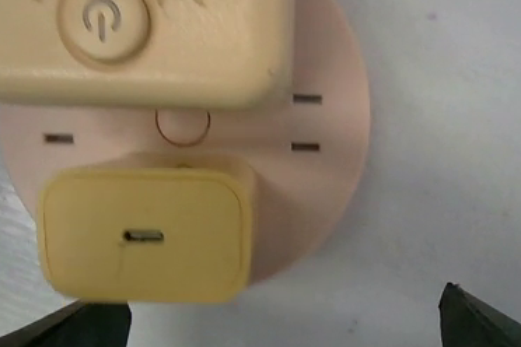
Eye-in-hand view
1. how far left or right do the fingers have to go to be in line with the yellow plug
Reply in plain English.
The lateral shift required before the jaws line up with the yellow plug is 23 mm left.
2. Is the cream dragon-printed cube socket on the gripper's right or left side? Reply in plain English.
Aligning the TCP with the cream dragon-printed cube socket requires a shift to the left.
3. The yellow plug — depth? Reply in plain English.
The yellow plug is at a depth of 108 mm.
